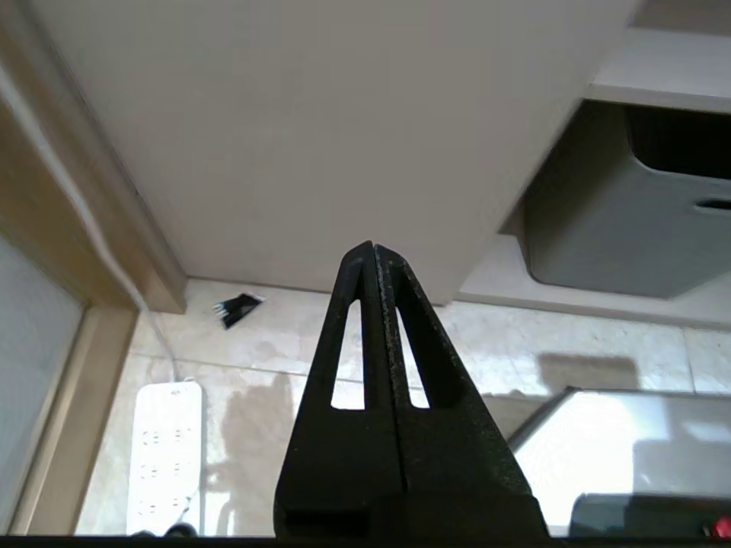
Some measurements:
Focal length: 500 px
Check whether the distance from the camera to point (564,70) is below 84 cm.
Yes.
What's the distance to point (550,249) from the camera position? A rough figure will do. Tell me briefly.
Around 68 cm.
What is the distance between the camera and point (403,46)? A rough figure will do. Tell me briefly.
34 cm, roughly.
